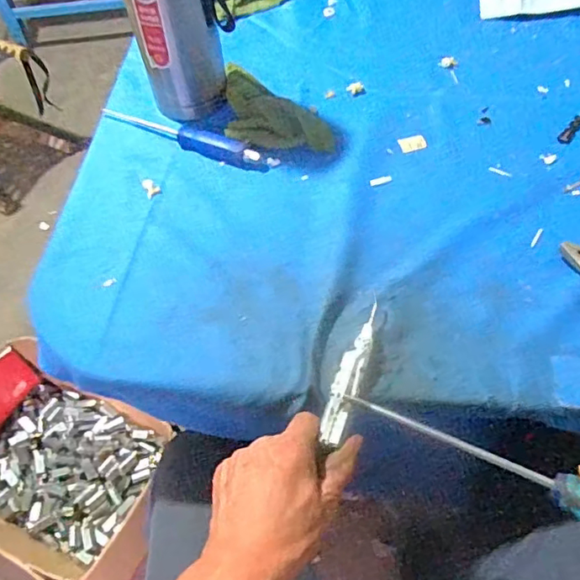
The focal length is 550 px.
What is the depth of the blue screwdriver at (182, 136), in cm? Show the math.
Edges: (102, 112), (267, 163)
Physical span parallel to the image plane ~ 17.5 cm
Apparent span = sqrt((267 - 102)**2 + (163 - 112)**2) = 173 px
Depth = focal length * physical span / apparent span = 550 * 17.5 / 173 = 55.6 cm
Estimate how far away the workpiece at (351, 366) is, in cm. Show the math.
Edges: (374, 300), (326, 448)
Physical span parallel to the image plane ~ 11.5 cm
Apparent span = sqrt((374 - 326)**2 + (448 - 300)**2) = 156 px
Depth = focal length * physical span / apparent span = 550 * 11.5 / 156 = 40.5 cm
